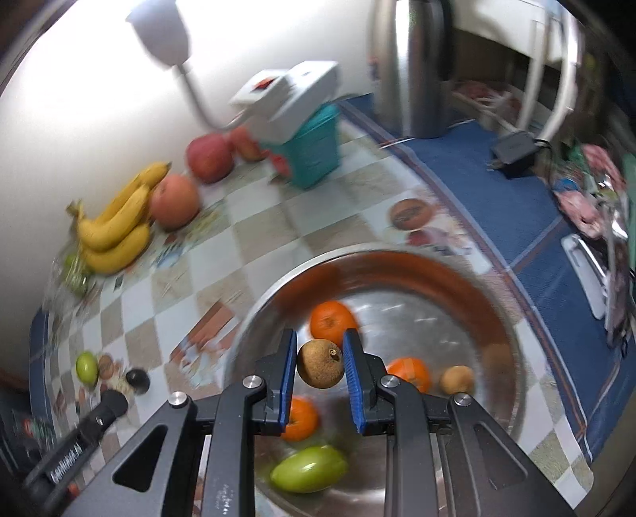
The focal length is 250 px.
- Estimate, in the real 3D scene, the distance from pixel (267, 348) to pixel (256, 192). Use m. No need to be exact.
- Approximately 0.20 meters.
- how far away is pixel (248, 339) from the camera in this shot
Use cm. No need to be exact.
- Around 19 centimeters.
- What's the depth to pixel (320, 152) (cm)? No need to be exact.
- Roughly 25 centimeters from the viewpoint.
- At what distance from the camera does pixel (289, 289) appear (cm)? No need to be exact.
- 20 centimeters, roughly.
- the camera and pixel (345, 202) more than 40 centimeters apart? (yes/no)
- No
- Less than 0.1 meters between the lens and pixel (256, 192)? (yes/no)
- No
